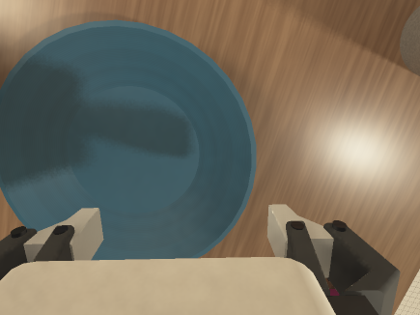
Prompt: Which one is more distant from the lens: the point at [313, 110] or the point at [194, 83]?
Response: The point at [313, 110]

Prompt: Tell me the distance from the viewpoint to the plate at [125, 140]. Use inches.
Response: Roughly 6.2 in

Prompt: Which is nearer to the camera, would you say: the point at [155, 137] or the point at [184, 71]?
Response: The point at [184, 71]

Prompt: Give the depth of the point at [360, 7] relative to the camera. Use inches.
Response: Roughly 5.4 in

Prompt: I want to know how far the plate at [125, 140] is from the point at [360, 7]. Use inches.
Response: Roughly 6.7 in

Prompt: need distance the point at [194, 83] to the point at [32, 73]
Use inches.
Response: Roughly 3.7 in

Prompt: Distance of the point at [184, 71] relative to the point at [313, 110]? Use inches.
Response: Roughly 3.5 in

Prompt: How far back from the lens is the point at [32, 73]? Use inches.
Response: Roughly 5.0 in

